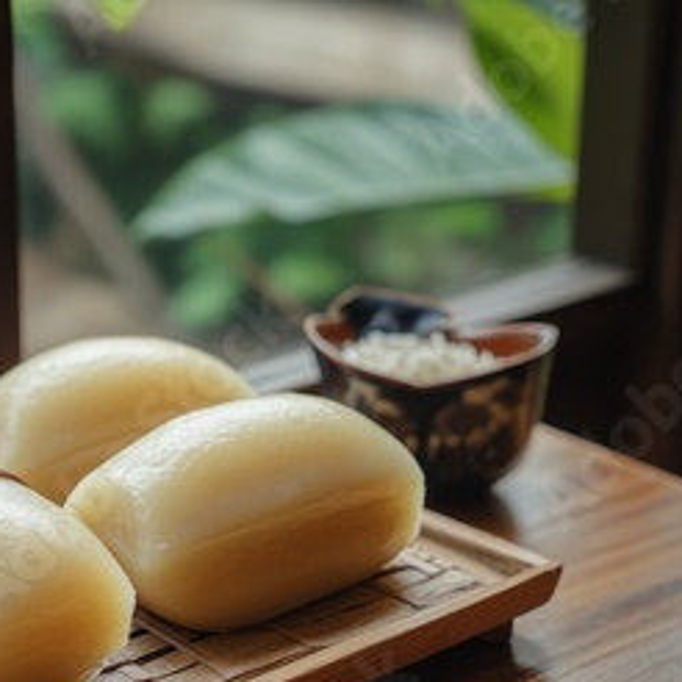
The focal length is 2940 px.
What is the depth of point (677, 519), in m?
1.19
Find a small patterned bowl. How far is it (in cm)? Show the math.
Position in the image: (450, 408)
Opposite edges: (320, 367), (539, 420)
Span in pixels = √((539 - 320)² + (420 - 367)²) = 225 px
True span ≈ 9.0 cm
Depth = focal length × true span / span in pixels = 2940 × 9.0 / 225 = 117.6 cm
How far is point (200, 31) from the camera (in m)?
1.70
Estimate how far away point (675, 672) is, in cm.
106.4
